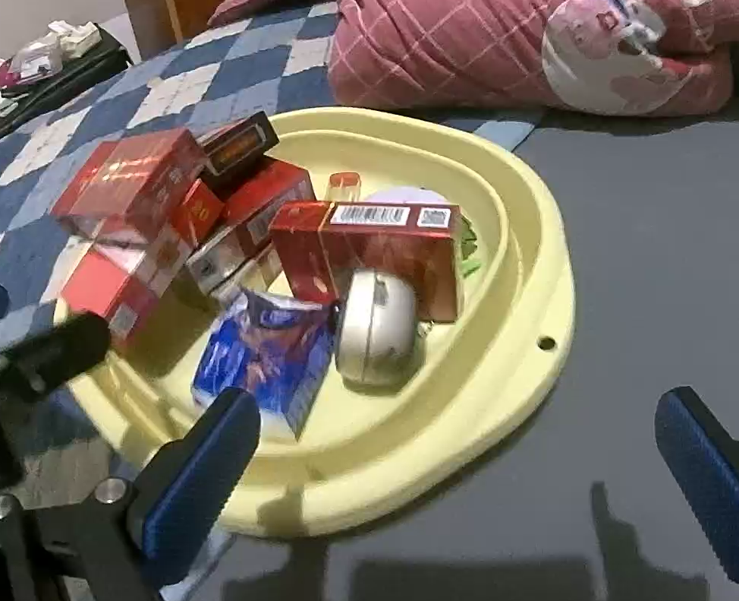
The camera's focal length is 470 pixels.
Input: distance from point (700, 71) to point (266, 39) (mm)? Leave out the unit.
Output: 571
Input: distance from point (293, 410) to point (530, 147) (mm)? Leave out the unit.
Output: 265
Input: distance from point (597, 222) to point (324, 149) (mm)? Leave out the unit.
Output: 195
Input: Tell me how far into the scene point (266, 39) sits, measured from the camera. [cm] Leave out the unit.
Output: 60.1
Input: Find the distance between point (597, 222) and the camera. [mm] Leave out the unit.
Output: 268
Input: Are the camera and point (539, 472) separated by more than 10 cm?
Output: yes
